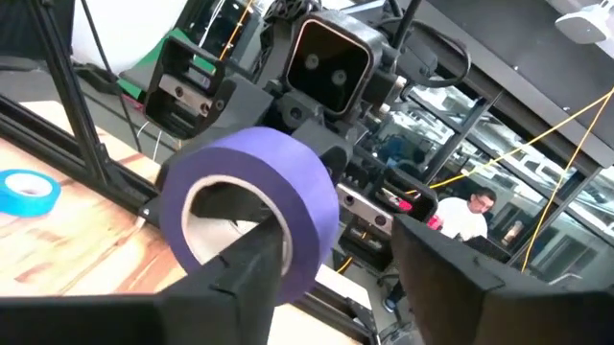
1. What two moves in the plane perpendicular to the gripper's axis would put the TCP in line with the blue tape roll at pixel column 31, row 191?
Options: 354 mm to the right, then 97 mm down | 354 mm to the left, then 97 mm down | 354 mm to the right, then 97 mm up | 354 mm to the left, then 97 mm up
354 mm to the left, then 97 mm down
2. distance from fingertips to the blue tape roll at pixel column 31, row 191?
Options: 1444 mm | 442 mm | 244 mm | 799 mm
442 mm
